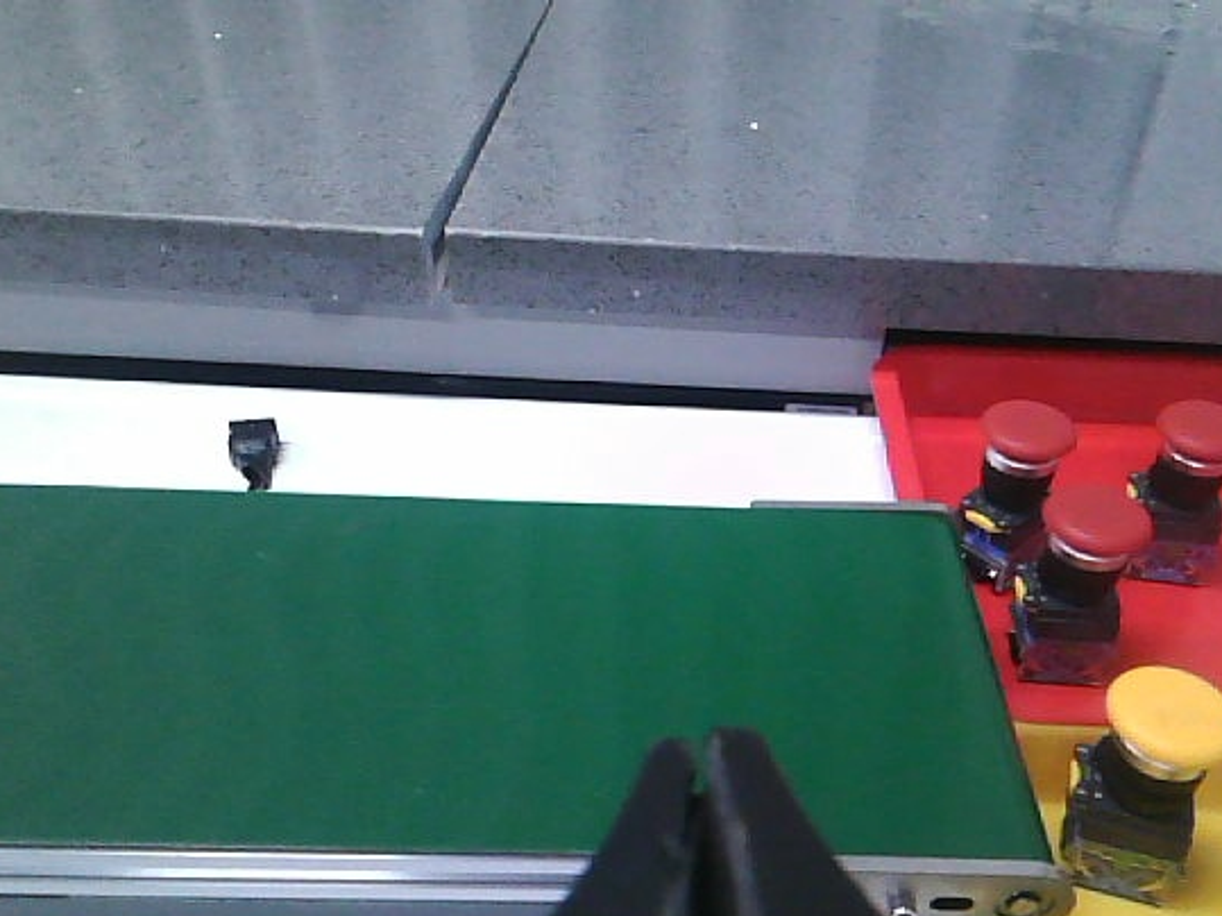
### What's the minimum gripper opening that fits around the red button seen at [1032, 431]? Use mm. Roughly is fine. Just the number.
35

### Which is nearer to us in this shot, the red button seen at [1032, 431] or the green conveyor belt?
green conveyor belt

